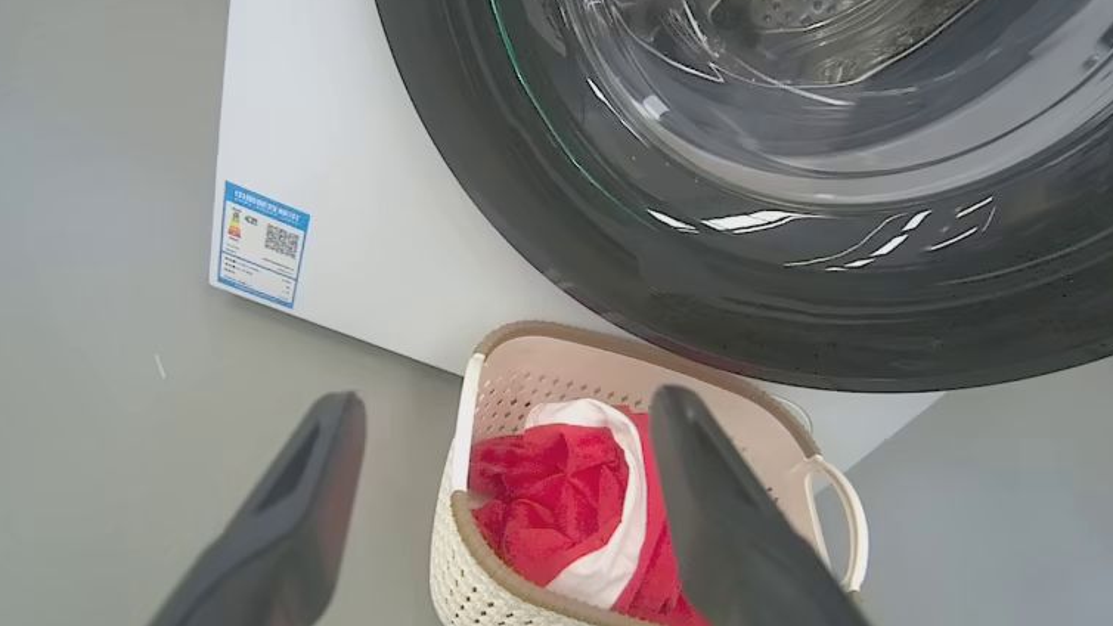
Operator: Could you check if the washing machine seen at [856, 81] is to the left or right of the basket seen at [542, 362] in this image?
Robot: right
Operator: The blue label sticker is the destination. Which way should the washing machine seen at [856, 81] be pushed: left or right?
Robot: left
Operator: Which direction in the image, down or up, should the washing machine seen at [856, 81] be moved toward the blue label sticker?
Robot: down
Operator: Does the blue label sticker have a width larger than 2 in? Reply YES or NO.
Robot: YES
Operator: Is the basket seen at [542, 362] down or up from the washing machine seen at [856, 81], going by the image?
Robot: down
